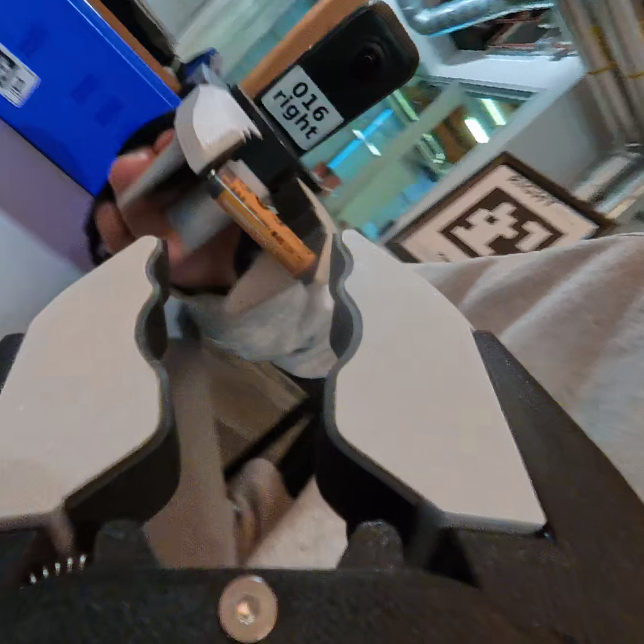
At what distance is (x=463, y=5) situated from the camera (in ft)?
11.421

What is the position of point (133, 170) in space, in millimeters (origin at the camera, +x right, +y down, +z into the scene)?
(-84, -67, 202)

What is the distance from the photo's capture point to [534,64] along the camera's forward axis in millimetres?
3472

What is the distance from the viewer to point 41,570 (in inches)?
2.34

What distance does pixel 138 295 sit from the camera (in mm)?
97

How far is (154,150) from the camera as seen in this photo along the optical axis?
215mm

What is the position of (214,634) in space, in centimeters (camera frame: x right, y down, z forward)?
(-1.1, 3.0, 5.1)

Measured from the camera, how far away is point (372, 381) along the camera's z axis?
8.5 centimetres

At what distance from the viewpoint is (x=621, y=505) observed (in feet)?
0.237

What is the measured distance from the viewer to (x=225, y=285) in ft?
0.891

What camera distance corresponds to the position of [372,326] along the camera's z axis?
9.6 cm
